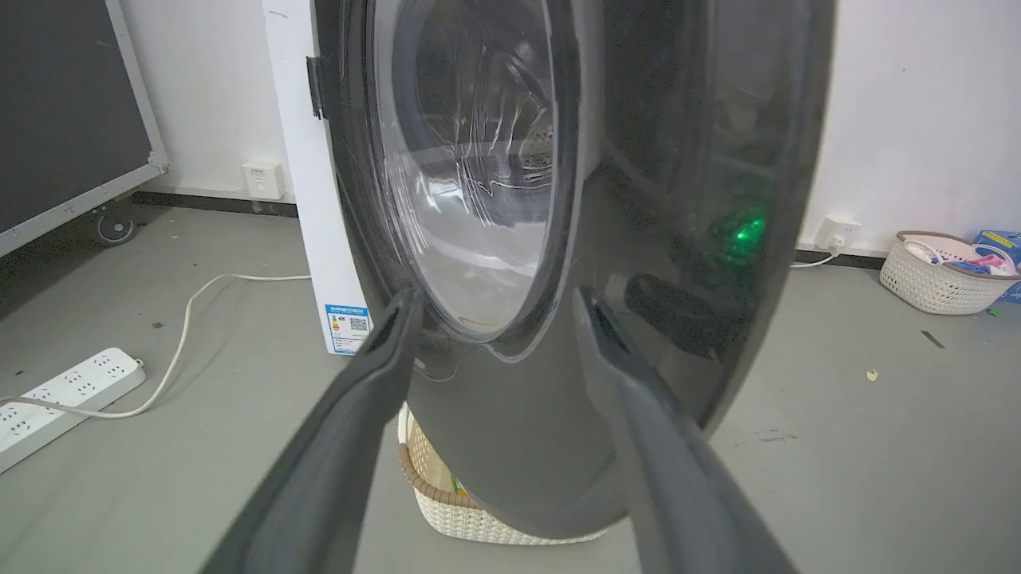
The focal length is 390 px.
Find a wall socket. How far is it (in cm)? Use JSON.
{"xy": [841, 228], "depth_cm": 108.4}
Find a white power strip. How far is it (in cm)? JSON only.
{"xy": [93, 383], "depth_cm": 59.6}
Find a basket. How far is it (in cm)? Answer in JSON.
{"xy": [451, 513], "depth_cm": 41.1}
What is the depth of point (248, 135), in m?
1.031
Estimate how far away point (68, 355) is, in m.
0.670
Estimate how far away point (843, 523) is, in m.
0.543
